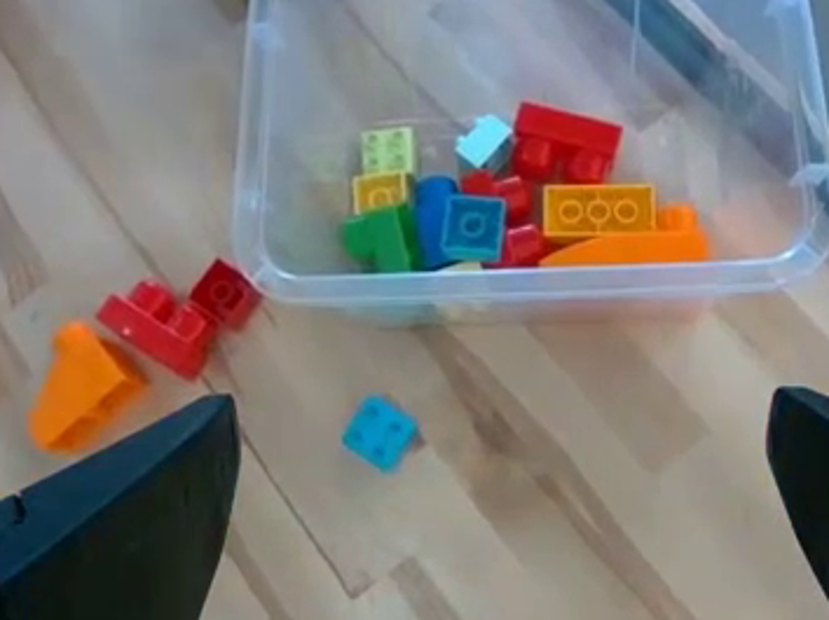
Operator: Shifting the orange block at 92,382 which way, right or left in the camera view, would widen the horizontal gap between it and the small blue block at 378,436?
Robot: left
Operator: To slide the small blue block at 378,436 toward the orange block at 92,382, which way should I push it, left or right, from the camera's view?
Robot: left
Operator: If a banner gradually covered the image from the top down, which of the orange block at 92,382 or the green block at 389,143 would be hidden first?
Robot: the green block
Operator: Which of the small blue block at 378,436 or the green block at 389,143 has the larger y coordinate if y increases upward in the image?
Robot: the green block
